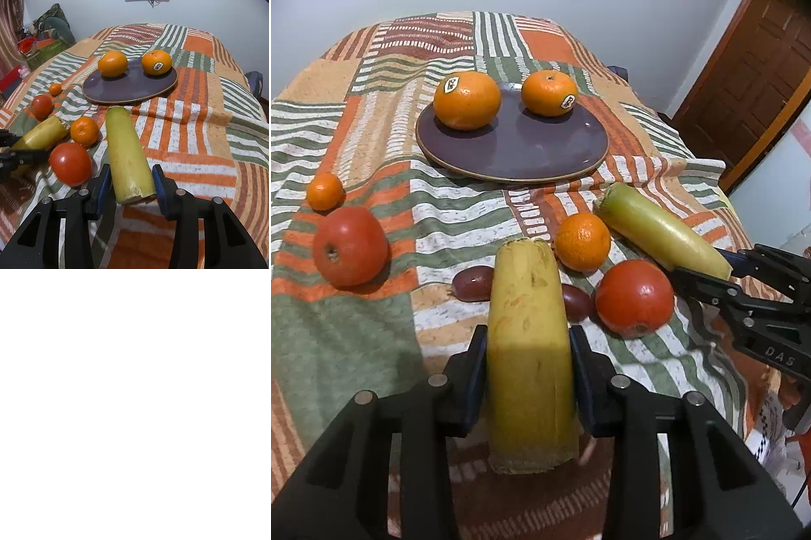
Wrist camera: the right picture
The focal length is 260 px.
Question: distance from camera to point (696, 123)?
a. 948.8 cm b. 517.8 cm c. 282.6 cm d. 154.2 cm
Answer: d

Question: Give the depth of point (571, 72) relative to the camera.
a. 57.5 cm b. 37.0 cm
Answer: b

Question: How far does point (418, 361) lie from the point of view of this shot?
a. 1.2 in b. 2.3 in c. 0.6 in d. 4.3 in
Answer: d

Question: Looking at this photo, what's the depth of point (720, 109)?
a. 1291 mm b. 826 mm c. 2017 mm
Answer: a

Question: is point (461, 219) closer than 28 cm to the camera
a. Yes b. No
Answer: a

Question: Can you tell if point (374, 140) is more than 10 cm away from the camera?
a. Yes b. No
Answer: a

